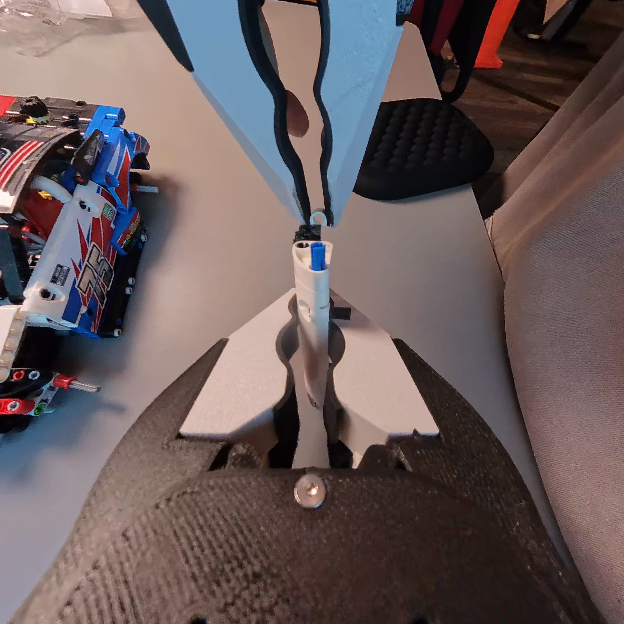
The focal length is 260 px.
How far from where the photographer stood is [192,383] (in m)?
0.08

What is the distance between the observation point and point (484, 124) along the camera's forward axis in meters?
1.60

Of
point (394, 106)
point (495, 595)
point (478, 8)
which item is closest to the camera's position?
point (495, 595)

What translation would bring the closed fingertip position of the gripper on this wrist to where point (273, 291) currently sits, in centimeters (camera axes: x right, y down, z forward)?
(-3.0, -0.2, 5.5)

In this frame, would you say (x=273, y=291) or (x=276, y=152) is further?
(x=273, y=291)

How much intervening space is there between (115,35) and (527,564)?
554mm

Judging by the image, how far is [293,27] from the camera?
1.257 ft

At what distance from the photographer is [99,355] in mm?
174

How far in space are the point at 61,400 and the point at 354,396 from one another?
0.19m

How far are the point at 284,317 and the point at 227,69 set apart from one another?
0.08m

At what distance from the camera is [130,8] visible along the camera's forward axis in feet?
1.08

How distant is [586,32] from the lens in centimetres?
232.2

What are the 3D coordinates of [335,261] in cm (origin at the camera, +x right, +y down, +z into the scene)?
(2.0, -4.3, 22.6)

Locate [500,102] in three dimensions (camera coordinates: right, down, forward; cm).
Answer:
(124.7, -138.5, 172.8)

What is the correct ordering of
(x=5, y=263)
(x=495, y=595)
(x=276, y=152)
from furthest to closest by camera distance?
(x=5, y=263)
(x=276, y=152)
(x=495, y=595)

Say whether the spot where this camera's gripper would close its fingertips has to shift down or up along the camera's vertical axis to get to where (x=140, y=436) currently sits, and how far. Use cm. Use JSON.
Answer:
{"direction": "down", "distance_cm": 4.4}

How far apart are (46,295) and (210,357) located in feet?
0.43

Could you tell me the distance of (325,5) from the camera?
69mm

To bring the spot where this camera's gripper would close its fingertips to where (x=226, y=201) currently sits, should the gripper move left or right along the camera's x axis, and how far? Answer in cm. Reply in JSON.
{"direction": "left", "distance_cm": 7.8}

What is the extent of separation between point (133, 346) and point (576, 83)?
127.70 inches

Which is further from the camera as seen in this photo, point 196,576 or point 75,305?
point 75,305

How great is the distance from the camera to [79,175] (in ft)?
0.53

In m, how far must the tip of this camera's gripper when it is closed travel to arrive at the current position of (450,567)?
0.13

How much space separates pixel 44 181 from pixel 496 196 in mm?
383

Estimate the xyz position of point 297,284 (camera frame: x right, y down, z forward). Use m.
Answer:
(-0.005, -0.010, 0.096)

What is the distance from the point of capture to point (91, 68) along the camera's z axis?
0.29 meters

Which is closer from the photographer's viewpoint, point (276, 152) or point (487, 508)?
point (487, 508)
